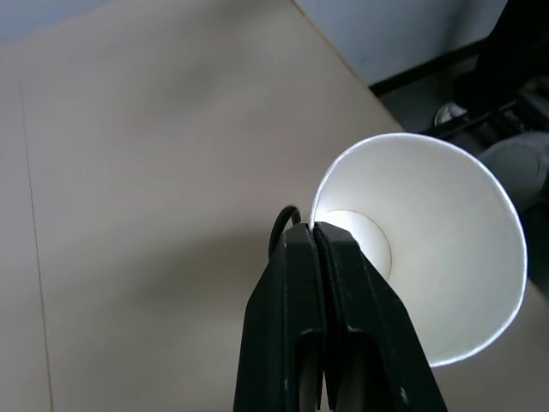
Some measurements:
Tell me how far into the scene the spot at pixel [491, 148] sits, measured from the camera. Roughly is fine.
Answer: 42 cm, roughly.
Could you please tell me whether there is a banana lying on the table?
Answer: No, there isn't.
distance camera the held cup at [446, 249]
Roughly is fine.
Answer: Roughly 13 cm from the viewpoint.
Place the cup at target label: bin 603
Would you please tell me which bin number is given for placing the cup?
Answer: Bin 603
Which is farther from the spot the photo was taken from, the spot at pixel [528, 190] or the spot at pixel [406, 210]?
Answer: The spot at pixel [528, 190], it's more distant.
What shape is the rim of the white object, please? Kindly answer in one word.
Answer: Round
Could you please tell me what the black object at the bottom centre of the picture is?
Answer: It is a black gripper.
